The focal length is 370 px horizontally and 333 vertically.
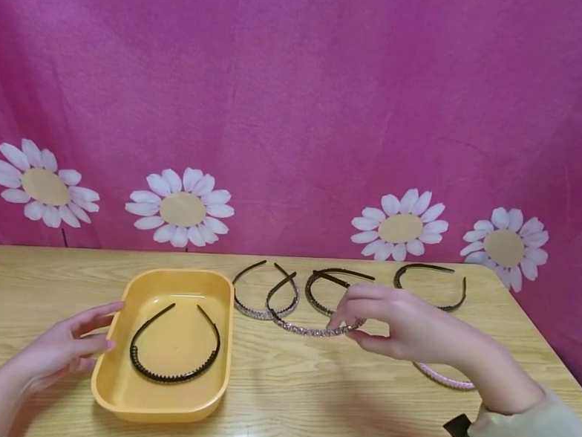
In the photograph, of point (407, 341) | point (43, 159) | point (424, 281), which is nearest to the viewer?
point (407, 341)

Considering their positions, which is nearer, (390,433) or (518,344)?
(390,433)

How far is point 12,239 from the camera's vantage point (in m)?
0.657

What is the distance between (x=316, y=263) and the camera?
72.2 centimetres

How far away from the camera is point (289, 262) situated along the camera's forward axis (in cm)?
71.9

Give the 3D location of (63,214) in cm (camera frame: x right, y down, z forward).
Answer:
(-40.2, -0.8, 62.8)

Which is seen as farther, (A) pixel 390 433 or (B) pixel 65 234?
(B) pixel 65 234

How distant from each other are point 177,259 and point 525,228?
634 mm

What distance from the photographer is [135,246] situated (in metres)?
0.685

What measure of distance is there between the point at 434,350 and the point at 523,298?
1.472ft

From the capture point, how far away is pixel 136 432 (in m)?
0.427

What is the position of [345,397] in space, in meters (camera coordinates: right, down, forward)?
(0.073, 0.267, 0.501)

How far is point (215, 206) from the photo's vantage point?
646mm

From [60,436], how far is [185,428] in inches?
5.75

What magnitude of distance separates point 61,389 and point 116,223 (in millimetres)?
298

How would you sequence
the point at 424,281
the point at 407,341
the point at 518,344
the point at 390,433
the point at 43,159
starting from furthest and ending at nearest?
the point at 424,281
the point at 518,344
the point at 43,159
the point at 390,433
the point at 407,341

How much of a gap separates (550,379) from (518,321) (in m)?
0.116

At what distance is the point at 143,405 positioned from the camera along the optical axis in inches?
17.47

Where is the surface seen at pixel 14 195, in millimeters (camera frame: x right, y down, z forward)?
(-463, -43, 588)

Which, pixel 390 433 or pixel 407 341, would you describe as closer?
pixel 407 341

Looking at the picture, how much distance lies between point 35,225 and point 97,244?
111mm

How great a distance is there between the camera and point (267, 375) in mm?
514

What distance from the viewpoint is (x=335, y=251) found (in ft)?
2.426
